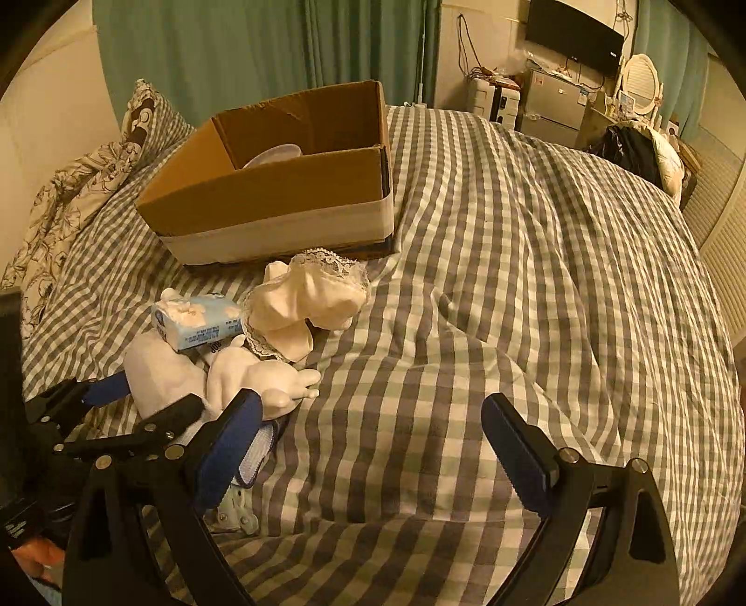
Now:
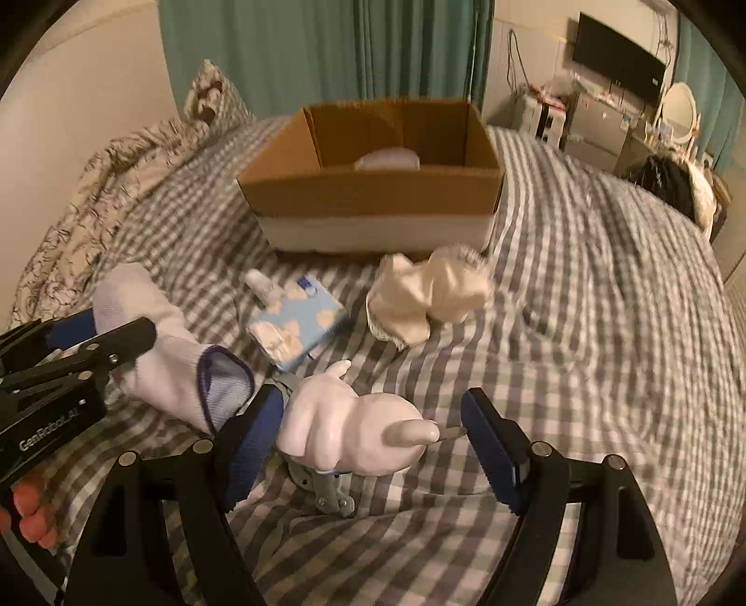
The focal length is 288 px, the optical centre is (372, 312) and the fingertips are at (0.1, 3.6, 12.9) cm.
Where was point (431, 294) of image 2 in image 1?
[296, 306]
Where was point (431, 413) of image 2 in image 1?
[313, 431]
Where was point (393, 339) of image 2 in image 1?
[275, 354]
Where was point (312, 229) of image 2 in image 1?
[206, 241]
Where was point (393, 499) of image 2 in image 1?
[288, 519]
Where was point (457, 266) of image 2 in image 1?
[317, 273]
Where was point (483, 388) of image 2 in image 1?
[367, 402]
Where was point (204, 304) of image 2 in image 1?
[129, 326]
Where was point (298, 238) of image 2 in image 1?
[200, 252]
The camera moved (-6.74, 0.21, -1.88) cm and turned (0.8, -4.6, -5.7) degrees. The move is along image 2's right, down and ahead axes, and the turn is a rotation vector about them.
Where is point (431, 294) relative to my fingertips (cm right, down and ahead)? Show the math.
Match in image 1: (296, 306)
Lens distortion: small
Corrected for the turn = (296, 306) rotated by (-0.8, 4.6, 5.7) degrees = (321, 304)
Parallax in x = 321 - 431 = -110 px
Pixels from centre = 321 - 372 = -51 px
Depth = (focal length · move right - pixels from centre · move ahead) / parallax = (288 · (-6.74) - (-51) · (-1.88)) / (-110) = (-1941.12 - 95.88) / (-110) = -2037 / (-110) = 18.5 cm
Right of the camera = (x - centre x) · depth / focal length = (431 - 372) · 18.5 / 288 = 3.8 cm
Down from the camera = (y - centre y) · depth / focal length = (294 - 312) · 18.5 / 288 = -1.2 cm
From the fingertips = (right, down, depth) - fingertips = (3.8, -1.2, 18.5) - (0.1, 3.6, 12.9) = (3.7, -4.8, 5.6) cm
Would closing now pinch that exact spot? no
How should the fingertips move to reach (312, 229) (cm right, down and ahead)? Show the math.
Match in image 1: (206, 241)
Lens distortion: too large to triangulate
Depth by eye ≈ 24.5 cm
Right of the camera ≈ -5.4 cm
Down from the camera ≈ -7.5 cm
From the fingertips = (right, down, depth) - fingertips = (-5.4, -7.5, 24.5) - (0.1, 3.6, 12.9) = (-5.5, -11.1, 11.6) cm
Would closing now pinch that exact spot? no
